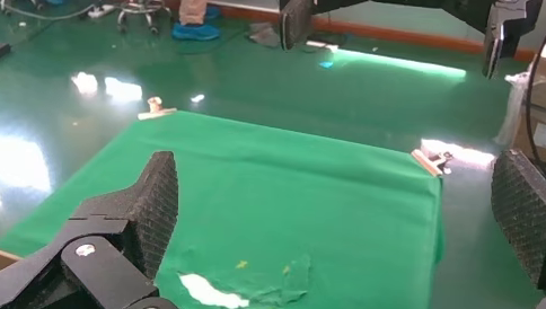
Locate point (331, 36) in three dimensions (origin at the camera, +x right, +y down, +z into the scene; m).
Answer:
(0.409, -0.824, 3.385)

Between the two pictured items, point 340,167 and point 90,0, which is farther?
point 90,0

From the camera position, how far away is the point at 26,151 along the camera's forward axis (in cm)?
231.5

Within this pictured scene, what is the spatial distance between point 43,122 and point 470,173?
6.801 feet

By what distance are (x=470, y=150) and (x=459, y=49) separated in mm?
1196

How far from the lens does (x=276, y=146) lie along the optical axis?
902mm

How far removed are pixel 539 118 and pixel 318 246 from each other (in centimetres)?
157.1

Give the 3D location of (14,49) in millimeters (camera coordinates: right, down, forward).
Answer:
(-1654, -679, 3228)

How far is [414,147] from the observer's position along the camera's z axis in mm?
2303

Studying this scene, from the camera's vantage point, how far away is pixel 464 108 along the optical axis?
8.438 ft

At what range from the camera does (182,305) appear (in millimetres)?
625

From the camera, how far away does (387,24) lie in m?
3.27

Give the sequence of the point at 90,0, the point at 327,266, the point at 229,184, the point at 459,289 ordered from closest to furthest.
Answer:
the point at 327,266
the point at 229,184
the point at 459,289
the point at 90,0

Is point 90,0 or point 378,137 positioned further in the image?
point 90,0

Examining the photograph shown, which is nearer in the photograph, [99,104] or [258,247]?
[258,247]

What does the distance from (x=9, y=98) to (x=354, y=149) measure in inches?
94.80

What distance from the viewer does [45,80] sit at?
112.97 inches

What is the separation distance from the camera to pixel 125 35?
3.43 metres

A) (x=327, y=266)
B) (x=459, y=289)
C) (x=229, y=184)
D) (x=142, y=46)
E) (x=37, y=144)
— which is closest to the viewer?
(x=327, y=266)

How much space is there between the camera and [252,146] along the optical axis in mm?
903

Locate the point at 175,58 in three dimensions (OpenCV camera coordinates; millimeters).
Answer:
(-607, -607, 3110)

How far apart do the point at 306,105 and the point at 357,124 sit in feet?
1.03

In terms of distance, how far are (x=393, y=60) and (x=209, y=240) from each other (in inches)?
102.53
